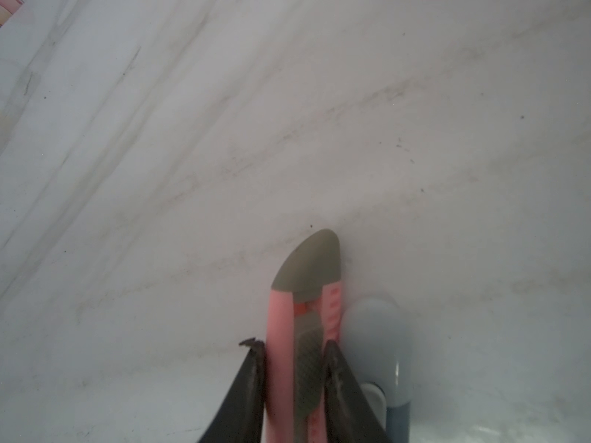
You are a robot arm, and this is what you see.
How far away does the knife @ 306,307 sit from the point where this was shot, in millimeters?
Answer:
Its depth is about 91 millimeters.
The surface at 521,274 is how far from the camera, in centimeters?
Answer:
9.0 centimeters, roughly.
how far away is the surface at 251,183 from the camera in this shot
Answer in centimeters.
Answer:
I'd estimate 13.0 centimeters.
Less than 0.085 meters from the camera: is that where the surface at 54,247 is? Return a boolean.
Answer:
false
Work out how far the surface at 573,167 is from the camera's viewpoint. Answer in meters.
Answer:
0.086 meters or so.
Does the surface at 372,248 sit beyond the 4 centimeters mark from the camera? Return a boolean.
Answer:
true
